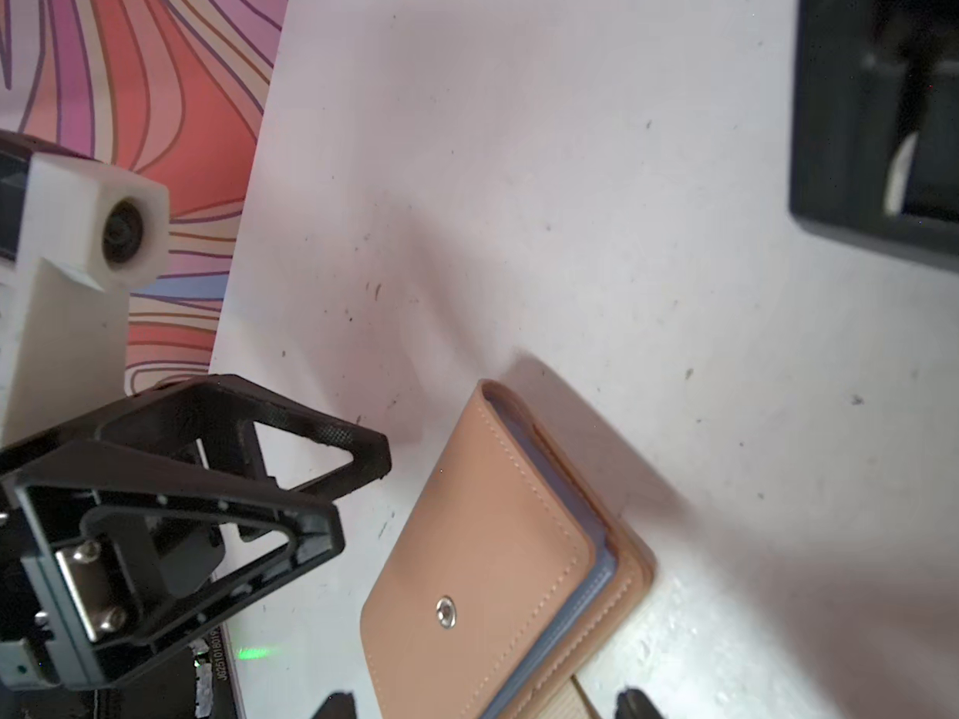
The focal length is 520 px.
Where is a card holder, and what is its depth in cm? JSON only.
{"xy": [516, 573], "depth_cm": 14.1}
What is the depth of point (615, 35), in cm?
15.4
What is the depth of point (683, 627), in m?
0.12
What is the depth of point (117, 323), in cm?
18.5
